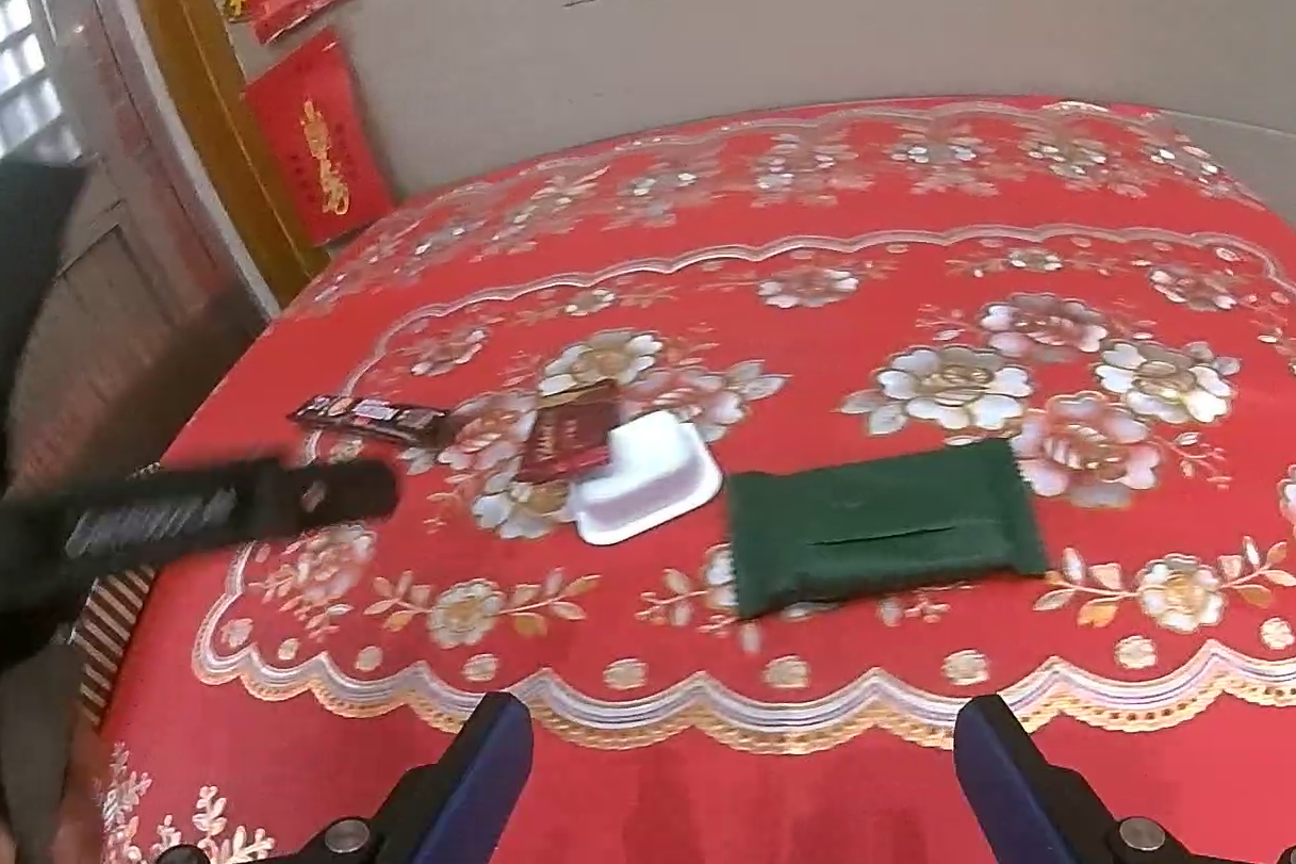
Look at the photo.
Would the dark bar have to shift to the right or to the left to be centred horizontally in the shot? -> right
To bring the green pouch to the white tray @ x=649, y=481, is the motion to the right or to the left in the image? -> left
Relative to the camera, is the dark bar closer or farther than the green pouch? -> farther
